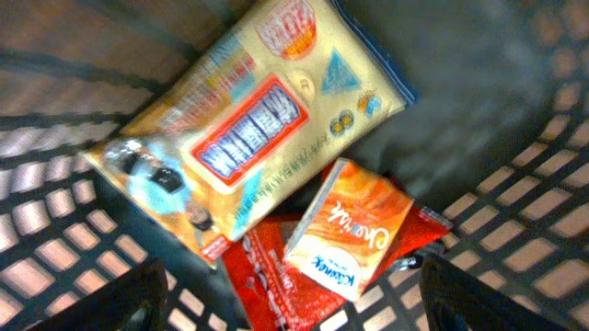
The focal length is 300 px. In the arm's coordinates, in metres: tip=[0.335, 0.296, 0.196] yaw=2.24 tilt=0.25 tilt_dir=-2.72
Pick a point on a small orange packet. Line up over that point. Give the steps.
Small orange packet: at (340, 242)
Where the gripper would land: (283, 171)
Error right in the image ~ 0.033 m
Error up in the image ~ -0.030 m
Image right, in the arm's axes = (cos(yaw), sin(yaw)) = (cos(2.24), sin(2.24)) = (-0.620, 0.784)
Image up, in the arm's axes = (-sin(yaw), cos(yaw)) = (-0.784, -0.620)
Move = error right * image right + error up * image up = 0.033 * (-0.620, 0.784) + (-0.030) * (-0.784, -0.620) = (0.003, 0.044) m
Target = tip + move = (0.335, 0.296) + (0.003, 0.044) = (0.338, 0.340) m
Length of the move = sqrt(0.003**2 + 0.044**2) = 0.044 m
Lined up before the move (within 0.02 m)? 0.044 >= 0.02, so no
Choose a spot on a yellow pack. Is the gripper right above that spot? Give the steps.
Yellow pack: at (295, 84)
Where the gripper would land: (283, 171)
Error right in the image ~ 0.009 m
Error up in the image ~ 0.064 m
Image right, in the arm's axes = (cos(yaw), sin(yaw)) = (cos(2.24), sin(2.24)) = (-0.620, 0.784)
Image up, in the arm's axes = (-sin(yaw), cos(yaw)) = (-0.784, -0.620)
Move = error right * image right + error up * image up = 0.009 * (-0.620, 0.784) + 0.064 * (-0.784, -0.620) = (-0.056, -0.033) m
Target = tip + move = (0.335, 0.296) + (-0.056, -0.033) = (0.279, 0.263) m
Length of the move = sqrt((-0.056)**2 + (-0.033)**2) = 0.065 m
Lined up (within 0.02 m)? 0.065 >= 0.02, so no
